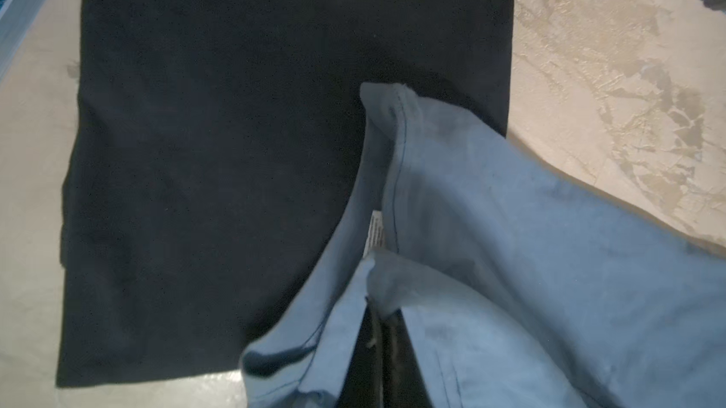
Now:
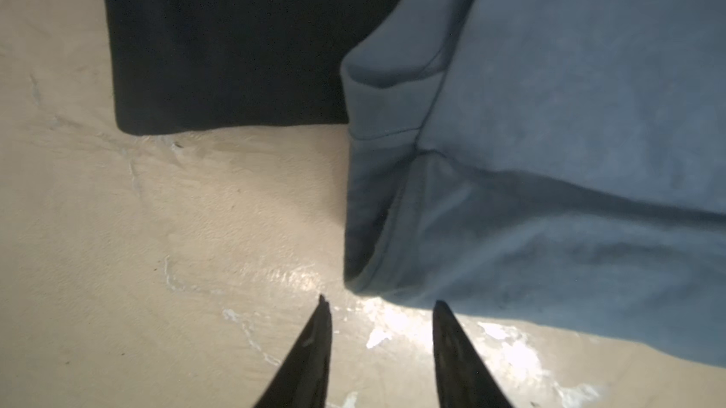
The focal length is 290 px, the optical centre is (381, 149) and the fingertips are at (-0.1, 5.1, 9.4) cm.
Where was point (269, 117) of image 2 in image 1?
[184, 371]
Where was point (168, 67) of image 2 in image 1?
[109, 342]
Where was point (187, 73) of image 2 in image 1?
[124, 347]
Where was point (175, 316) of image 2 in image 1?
out of view
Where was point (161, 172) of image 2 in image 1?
[87, 398]
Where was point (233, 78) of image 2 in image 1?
[161, 349]
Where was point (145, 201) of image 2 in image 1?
out of view
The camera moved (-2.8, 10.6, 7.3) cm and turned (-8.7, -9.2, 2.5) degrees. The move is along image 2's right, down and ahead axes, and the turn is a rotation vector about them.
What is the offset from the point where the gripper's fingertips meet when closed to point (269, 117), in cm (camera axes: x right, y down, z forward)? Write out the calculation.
Match in image 1: (184, 371)
Lens distortion: small, but non-square pixels can throw off triangulation
Estimated depth: about 11.9 cm
Right of the camera = (x - centre x) * depth / focal length = (269 - 381) * 11.9 / 290 = -4.6 cm
Down from the camera = (y - centre y) * depth / focal length = (117 - 149) * 11.9 / 290 = -1.3 cm
Offset = (right, down, depth) - fingertips = (-4.6, -1.3, 11.9) - (-0.1, 5.1, 9.4) = (-4.5, -6.4, 2.5) cm
If I closed now, would that point be between the fingertips? no
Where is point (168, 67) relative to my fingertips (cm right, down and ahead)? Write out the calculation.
Match in image 1: (109, 342)
Lens distortion: small, but non-square pixels can throw off triangulation
Estimated depth: about 11.3 cm
Right of the camera: about -8.3 cm
Down from the camera: about -3.0 cm
Offset = (right, down, depth) - fingertips = (-8.3, -3.0, 11.3) - (-0.1, 5.1, 9.4) = (-8.2, -8.1, 1.9) cm
If I closed now, would that point be between the fingertips? no
